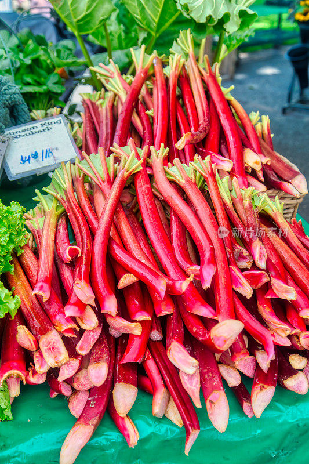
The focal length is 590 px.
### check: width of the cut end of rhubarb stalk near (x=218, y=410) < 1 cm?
nope

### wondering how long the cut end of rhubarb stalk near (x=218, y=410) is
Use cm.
6.4

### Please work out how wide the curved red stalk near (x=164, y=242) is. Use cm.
2.6

